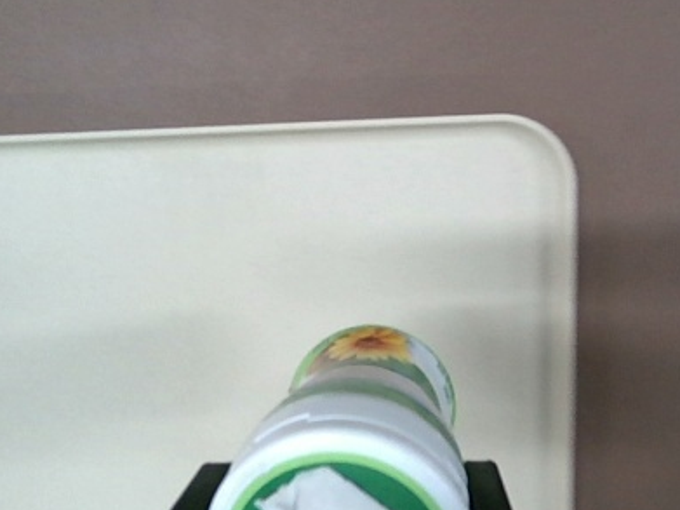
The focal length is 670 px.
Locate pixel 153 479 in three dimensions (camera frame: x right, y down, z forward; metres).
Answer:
(-0.098, 0.120, 0.364)

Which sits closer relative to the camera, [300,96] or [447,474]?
[447,474]

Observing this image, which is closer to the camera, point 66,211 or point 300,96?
point 300,96

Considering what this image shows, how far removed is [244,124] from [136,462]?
187mm

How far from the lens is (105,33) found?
327 mm

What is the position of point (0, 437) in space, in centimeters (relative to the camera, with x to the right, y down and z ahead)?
(-18.0, 9.8, 37.0)

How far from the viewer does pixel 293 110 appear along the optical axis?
323 mm

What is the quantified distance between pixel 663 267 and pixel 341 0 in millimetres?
200

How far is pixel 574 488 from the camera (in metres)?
0.341

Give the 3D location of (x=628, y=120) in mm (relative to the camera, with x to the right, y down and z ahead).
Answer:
(136, -63, 305)

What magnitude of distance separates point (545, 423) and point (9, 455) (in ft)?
0.933

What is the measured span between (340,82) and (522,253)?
120 mm

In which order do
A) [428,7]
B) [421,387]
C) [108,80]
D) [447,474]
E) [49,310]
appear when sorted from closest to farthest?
[447,474]
[421,387]
[428,7]
[108,80]
[49,310]

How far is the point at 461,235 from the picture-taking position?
0.323 metres

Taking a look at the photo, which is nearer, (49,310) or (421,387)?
(421,387)

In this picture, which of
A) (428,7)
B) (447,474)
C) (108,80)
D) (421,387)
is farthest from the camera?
(108,80)

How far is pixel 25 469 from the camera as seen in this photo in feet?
1.220

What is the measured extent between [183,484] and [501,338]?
0.185m

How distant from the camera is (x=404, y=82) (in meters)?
0.314

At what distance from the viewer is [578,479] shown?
340 mm

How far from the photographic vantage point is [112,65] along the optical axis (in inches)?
12.95

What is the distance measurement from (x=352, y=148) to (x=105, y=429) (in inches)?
7.74

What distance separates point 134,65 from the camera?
1.075 ft
